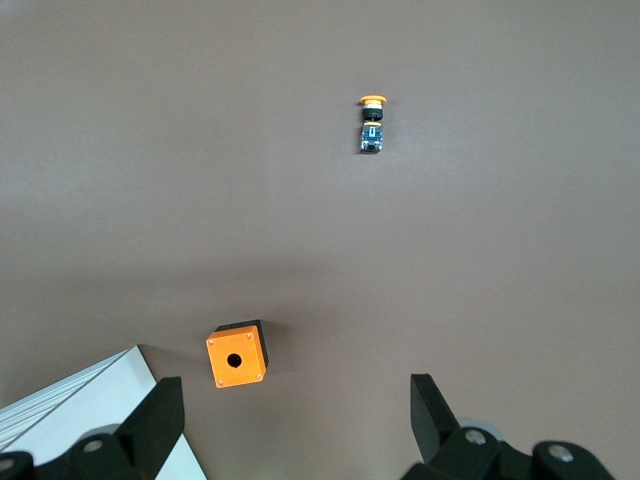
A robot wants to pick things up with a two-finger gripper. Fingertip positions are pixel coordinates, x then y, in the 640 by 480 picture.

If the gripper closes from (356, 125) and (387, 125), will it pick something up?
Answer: Yes

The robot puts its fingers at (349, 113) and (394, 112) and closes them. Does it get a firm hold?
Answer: Yes

